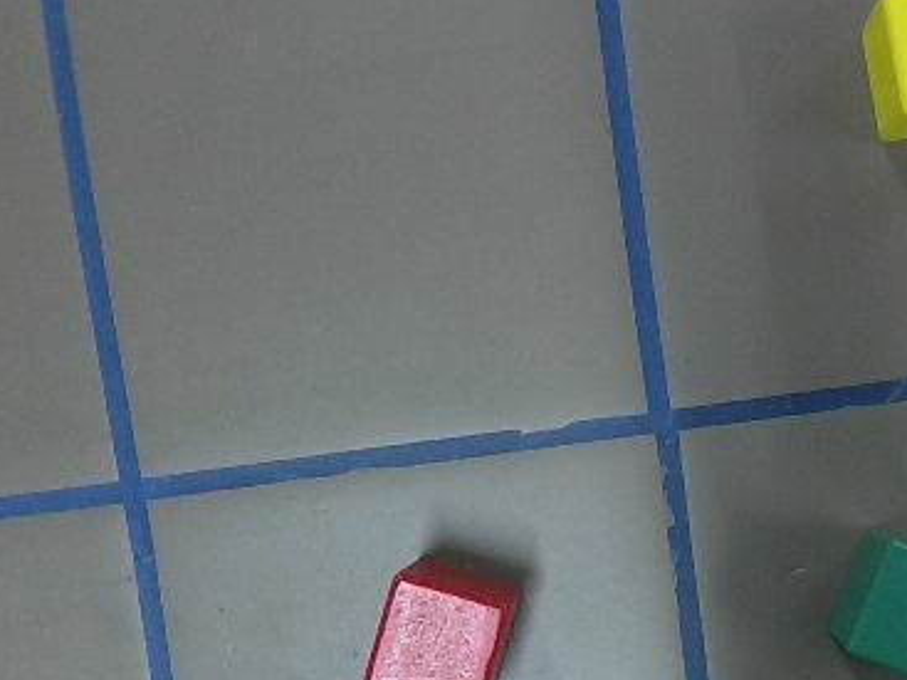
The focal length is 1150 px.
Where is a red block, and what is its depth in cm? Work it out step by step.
Pixel: (446, 626)
Endpoints: (384, 618), (502, 655)
Size in pixels = √((502 - 384)² + (655 - 618)²) = 124 px
Real size ≈ 5.0 cm
Distance from the camera = focal length · real size / size in pixels = 1150 · 5.0 / 124 = 46.4 cm
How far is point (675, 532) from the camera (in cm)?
50.5
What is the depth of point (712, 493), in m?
0.503
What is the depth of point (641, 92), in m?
0.491
